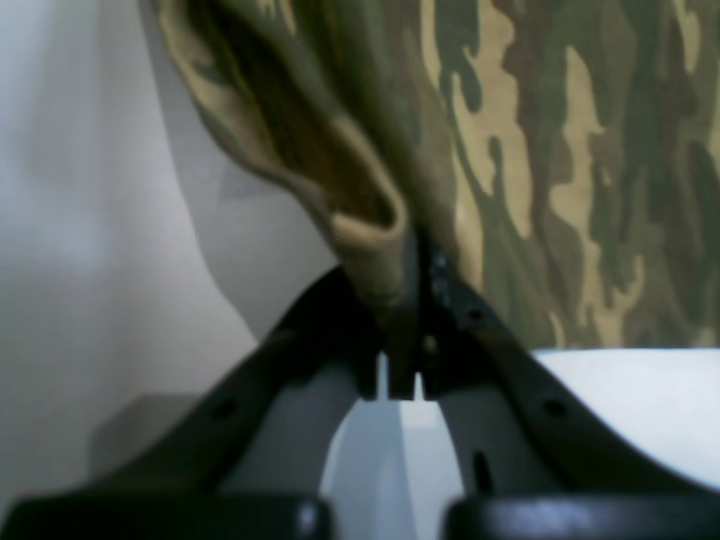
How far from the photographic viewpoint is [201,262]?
0.133 m

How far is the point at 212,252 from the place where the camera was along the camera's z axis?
134mm

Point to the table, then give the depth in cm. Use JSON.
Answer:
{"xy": [694, 421], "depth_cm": 15.1}

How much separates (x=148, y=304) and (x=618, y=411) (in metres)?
0.174

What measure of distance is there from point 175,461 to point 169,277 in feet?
0.287

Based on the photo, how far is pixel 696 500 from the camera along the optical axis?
3.7 centimetres

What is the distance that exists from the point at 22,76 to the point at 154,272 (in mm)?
70

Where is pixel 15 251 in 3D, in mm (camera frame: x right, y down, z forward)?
(-102, -5, 129)

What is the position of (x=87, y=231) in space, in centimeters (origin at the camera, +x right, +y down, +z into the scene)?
(-8.3, -1.2, 13.2)

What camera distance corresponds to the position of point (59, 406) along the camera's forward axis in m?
0.128

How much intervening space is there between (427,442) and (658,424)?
97 millimetres

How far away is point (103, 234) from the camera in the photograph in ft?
0.434

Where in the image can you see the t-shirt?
(619, 188)

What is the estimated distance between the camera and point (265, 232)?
0.443ft

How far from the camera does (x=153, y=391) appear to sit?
0.426ft

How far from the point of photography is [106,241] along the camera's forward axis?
0.434 ft
